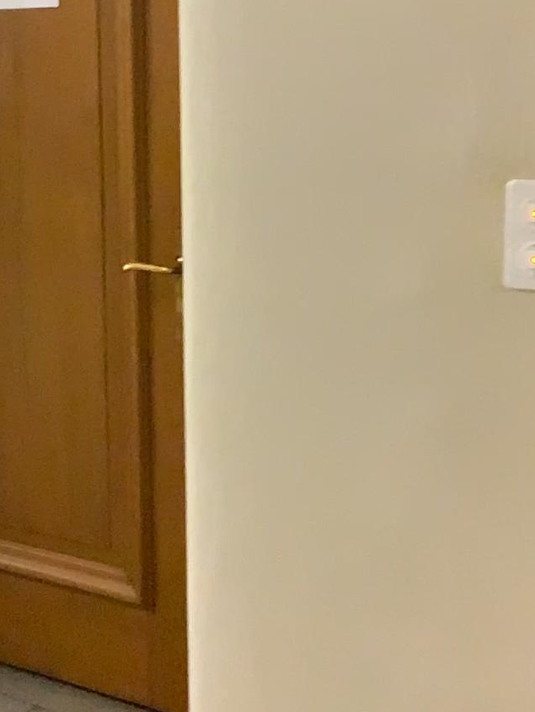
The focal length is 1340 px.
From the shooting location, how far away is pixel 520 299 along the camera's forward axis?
1.79 meters

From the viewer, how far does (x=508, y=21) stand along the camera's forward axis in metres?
1.73

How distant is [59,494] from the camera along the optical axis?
3.01 metres

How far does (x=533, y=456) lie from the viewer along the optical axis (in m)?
1.84

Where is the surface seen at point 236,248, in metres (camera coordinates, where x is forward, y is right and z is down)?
(1.98, -0.05, -0.16)

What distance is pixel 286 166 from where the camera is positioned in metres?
1.92

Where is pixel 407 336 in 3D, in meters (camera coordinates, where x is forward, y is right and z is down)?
(1.89, 0.19, -0.03)

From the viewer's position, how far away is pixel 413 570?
1.97 meters

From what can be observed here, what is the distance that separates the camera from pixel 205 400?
206cm

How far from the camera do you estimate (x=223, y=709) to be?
2.17 metres

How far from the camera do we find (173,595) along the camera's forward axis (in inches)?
113
